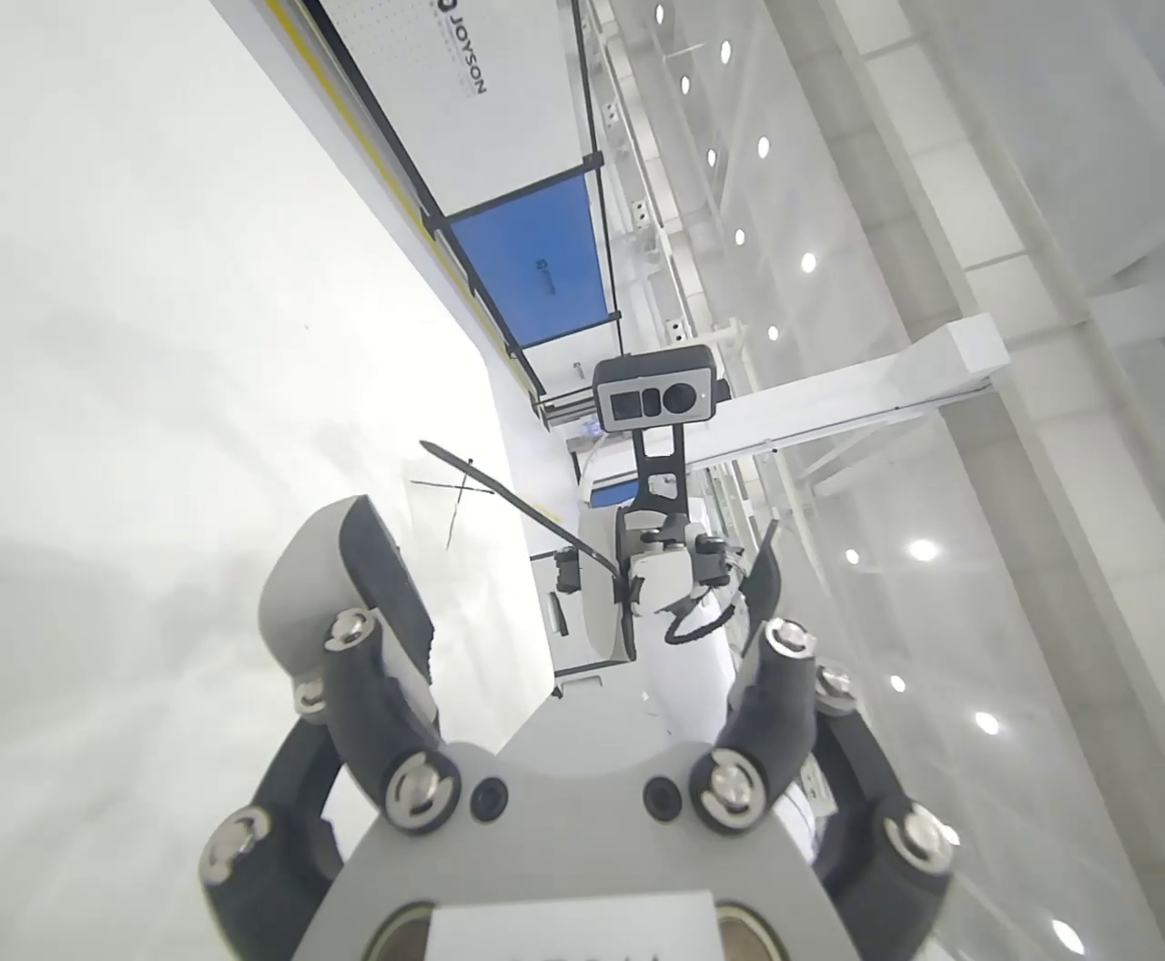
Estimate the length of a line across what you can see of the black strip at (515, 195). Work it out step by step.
Physical span: about 88.4 cm
Opposite edges: (450, 223), (602, 158)
Span in the image = sqrt((602 - 450)^2 + (223 - 158)^2) = 165 px
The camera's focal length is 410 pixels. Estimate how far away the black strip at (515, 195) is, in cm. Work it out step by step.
Depth = focal length * physical span / span in the image = 410 * 88.4 / 165 = 219.7 cm
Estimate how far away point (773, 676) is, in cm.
7.6
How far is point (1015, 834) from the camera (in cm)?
292.6
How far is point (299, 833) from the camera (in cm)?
6.9
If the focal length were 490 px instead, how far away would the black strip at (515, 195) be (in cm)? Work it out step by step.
Depth = focal length * physical span / span in the image = 490 * 88.4 / 165 = 262.5 cm
